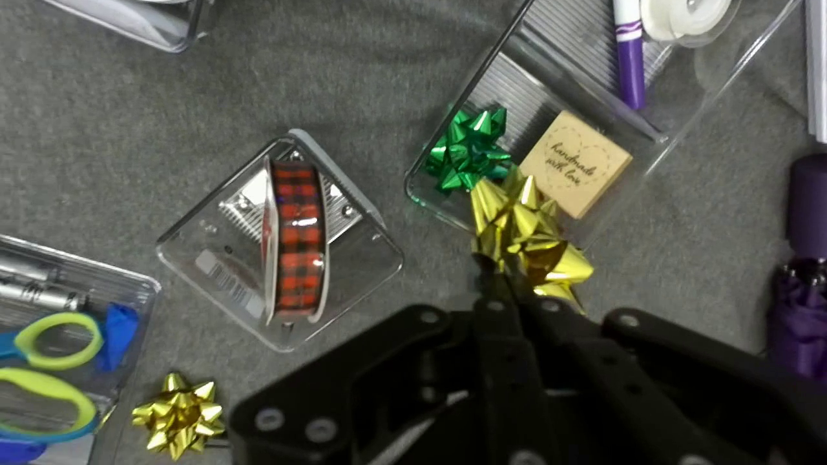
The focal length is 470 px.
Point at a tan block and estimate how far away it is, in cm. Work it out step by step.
Pixel: (575, 165)
Edges: (540, 137), (606, 190)
Apparent span = sqrt((606 - 540)**2 + (190 - 137)**2) = 85 px
True span ~ 5.3 cm
Depth = focal length * true span / apparent span = 470 * 5.3 / 85 = 29.3 cm
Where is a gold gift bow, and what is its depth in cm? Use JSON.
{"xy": [532, 235], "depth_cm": 15.9}
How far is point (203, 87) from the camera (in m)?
0.296
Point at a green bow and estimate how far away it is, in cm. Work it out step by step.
Pixel: (466, 152)
Edges: (429, 154), (499, 146)
Apparent span = sqrt((499 - 429)**2 + (154 - 146)**2) = 70 px
True span ~ 4.6 cm
Depth = focal length * true span / apparent span = 470 * 4.6 / 70 = 30.9 cm
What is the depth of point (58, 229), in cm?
32.1
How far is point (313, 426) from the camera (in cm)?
8.6
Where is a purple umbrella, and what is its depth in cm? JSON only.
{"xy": [801, 316], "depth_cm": 37.2}
